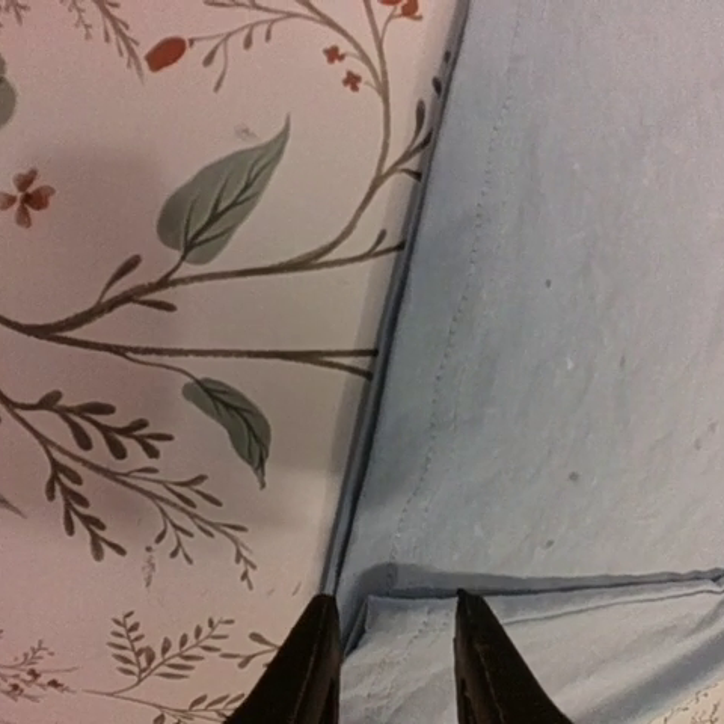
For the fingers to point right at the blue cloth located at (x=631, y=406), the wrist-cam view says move up.
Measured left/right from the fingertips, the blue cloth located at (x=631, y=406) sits 7 cm right.
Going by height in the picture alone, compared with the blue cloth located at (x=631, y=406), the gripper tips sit lower.
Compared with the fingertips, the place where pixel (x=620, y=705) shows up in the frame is lower.
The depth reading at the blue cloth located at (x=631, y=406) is 14 cm.
